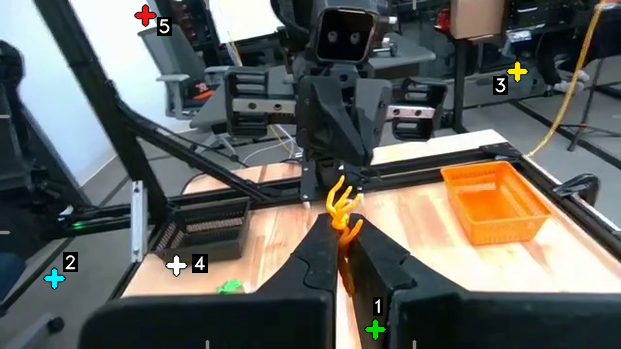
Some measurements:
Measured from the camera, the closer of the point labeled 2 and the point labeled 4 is the point labeled 4.
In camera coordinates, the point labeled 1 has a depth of 0.07 meters.
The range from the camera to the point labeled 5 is 2.99 meters.
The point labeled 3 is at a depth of 3.25 meters.
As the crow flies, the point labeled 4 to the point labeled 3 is 3.80 meters.
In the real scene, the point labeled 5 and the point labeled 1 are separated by 3.70 meters, point to point.
